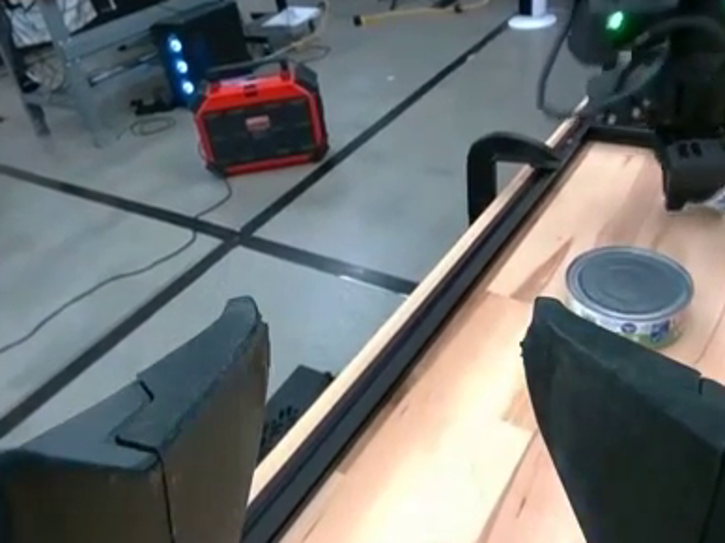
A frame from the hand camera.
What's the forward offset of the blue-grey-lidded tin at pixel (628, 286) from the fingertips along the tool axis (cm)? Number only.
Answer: 30.3
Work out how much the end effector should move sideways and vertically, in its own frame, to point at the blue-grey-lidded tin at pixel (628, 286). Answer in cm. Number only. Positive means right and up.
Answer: [+20.0, -13.5]
